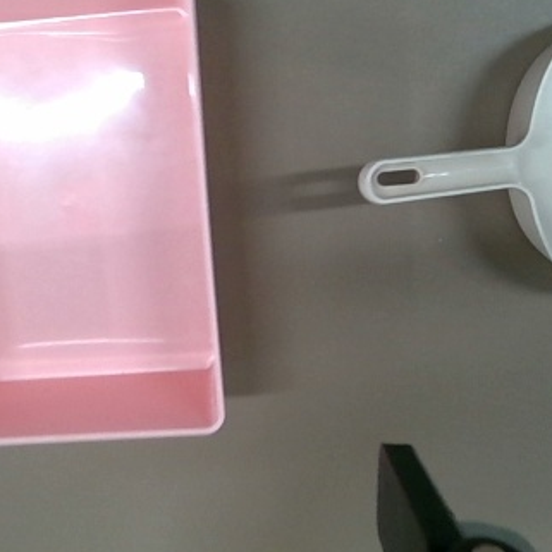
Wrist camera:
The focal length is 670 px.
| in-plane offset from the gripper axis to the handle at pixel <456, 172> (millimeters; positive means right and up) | 175, 76 |
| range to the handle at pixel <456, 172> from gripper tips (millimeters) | 370 |
